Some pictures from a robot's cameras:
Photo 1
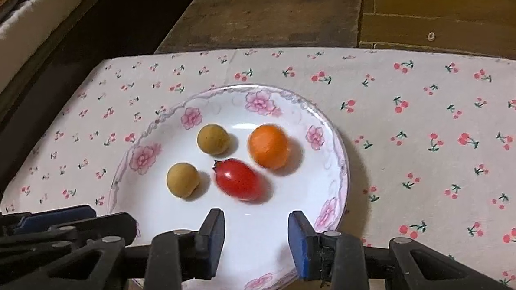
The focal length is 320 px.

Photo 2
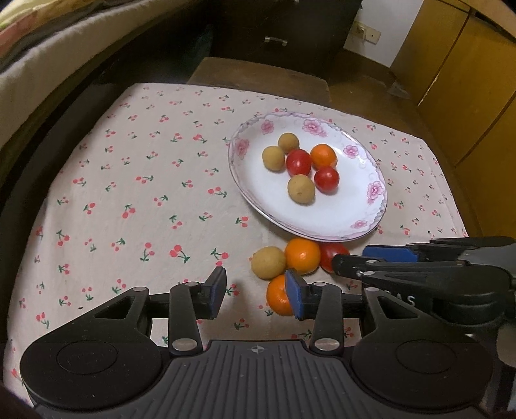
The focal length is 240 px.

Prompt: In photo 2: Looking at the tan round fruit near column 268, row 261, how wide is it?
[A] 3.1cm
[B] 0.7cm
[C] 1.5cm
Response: A

